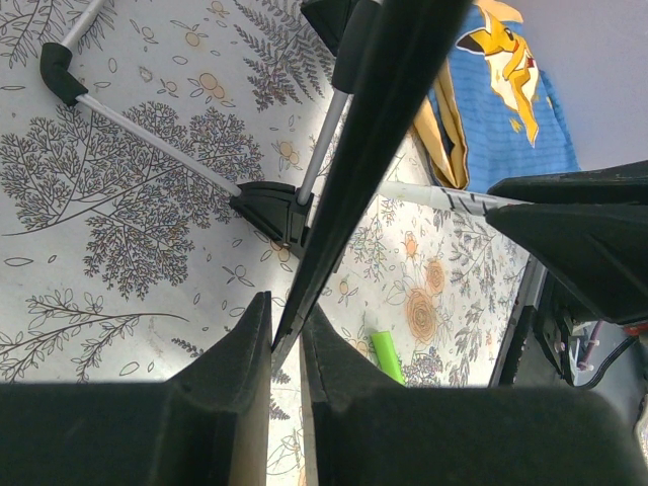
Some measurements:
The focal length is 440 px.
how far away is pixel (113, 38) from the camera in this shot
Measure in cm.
19.9 centimetres or so.
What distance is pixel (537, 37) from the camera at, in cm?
I'd say 68.7 centimetres.
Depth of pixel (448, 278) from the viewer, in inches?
Approximately 14.9 inches.
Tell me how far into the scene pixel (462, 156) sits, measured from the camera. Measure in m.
Close to 0.378 metres.
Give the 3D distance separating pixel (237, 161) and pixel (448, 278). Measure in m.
It comes to 0.220 metres.
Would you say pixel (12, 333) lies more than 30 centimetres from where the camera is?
nope
